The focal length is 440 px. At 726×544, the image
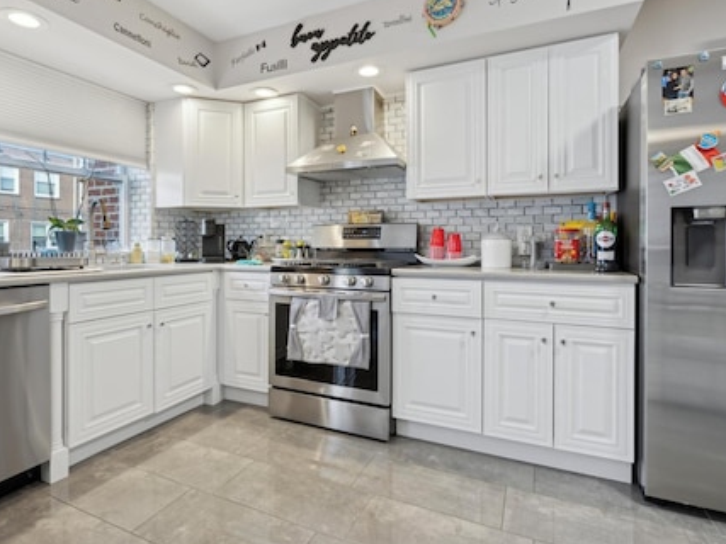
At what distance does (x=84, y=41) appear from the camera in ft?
7.67

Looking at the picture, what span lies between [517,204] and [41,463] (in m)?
3.01

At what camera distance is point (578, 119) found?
2464 mm

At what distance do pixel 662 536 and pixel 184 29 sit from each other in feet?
12.2

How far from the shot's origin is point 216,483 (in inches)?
83.2

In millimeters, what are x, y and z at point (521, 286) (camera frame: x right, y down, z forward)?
(811, 67, 2353)

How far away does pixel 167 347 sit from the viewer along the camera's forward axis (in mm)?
2697

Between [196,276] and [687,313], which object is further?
[196,276]

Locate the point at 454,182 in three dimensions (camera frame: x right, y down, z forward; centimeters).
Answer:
(57, -57, 278)

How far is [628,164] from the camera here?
2409mm

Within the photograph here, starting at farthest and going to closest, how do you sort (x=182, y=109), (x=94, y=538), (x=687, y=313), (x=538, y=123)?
(x=182, y=109) > (x=538, y=123) > (x=687, y=313) > (x=94, y=538)

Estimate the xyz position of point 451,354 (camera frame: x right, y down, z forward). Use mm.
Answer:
(484, 452, 2530)

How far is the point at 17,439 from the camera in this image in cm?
190

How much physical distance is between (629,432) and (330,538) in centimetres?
147

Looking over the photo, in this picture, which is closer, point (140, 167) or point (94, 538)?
point (94, 538)

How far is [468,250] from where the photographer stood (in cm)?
312

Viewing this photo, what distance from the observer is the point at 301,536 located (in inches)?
69.4

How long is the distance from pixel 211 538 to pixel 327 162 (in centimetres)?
224

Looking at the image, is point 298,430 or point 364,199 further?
point 364,199

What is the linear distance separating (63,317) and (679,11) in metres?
3.78

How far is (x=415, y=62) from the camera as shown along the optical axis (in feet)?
8.94

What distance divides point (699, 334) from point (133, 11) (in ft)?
11.0

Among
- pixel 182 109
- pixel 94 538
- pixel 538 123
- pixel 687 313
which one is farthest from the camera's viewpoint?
pixel 182 109
